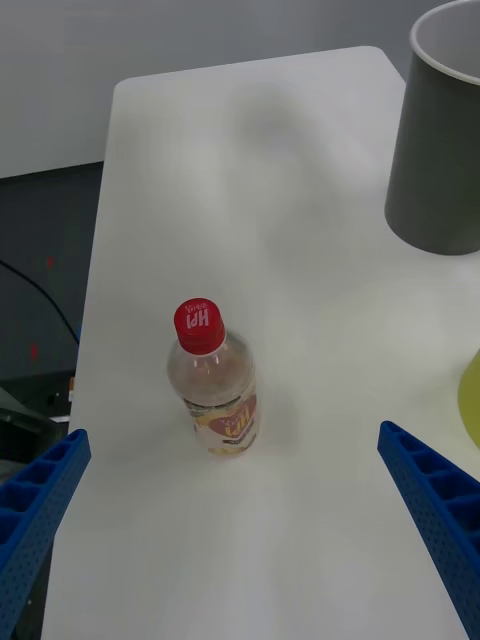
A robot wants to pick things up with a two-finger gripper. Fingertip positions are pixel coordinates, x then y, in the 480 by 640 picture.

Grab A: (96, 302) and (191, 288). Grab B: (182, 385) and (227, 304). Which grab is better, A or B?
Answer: B

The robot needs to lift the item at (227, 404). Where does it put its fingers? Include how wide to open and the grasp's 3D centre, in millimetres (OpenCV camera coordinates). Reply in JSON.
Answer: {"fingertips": [[151, 329], [253, 321]], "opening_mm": 73, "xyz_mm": [-24, 1, 281]}

